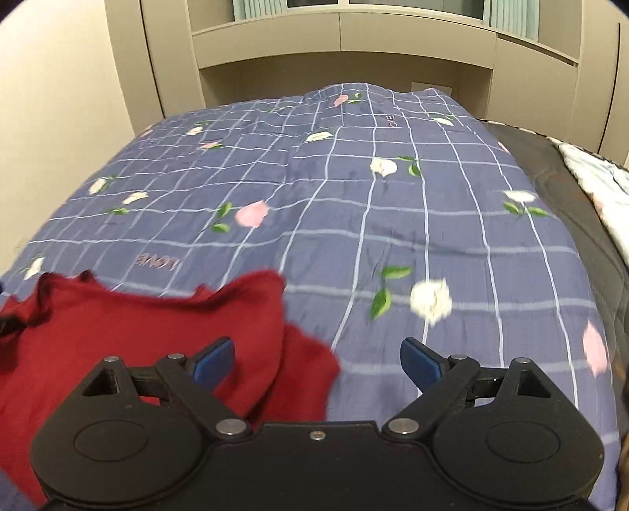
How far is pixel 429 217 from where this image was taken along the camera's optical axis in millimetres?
311

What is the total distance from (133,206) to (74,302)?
21.7 cm

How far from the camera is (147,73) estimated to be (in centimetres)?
109.8

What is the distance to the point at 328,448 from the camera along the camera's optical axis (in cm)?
5.0

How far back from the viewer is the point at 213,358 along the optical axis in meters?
0.106

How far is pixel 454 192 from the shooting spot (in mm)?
343

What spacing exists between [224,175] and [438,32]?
111.9cm

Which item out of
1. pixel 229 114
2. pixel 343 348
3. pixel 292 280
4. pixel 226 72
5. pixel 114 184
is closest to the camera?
pixel 343 348

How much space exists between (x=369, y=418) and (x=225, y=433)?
0.145m

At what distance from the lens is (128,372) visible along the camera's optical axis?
7.6 cm

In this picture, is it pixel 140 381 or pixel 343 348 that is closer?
pixel 140 381

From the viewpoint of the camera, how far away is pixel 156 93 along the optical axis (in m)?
1.193

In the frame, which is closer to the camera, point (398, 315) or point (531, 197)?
point (398, 315)

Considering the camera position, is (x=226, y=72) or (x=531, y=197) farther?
(x=226, y=72)

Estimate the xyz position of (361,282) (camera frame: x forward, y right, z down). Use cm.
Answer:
(25.2, 3.7, 1.0)

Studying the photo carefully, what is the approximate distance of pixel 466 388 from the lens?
0.240 feet

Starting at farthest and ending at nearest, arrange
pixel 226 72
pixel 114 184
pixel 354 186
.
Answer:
pixel 226 72 → pixel 114 184 → pixel 354 186

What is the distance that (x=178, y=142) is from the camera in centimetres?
60.4

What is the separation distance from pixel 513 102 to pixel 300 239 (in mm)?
1343

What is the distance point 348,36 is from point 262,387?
51.62 inches

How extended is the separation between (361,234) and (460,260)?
103mm

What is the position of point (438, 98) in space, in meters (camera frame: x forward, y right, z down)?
(0.632, 0.315, -0.454)

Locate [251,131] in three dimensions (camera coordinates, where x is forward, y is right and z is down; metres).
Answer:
(0.588, -0.150, -0.309)
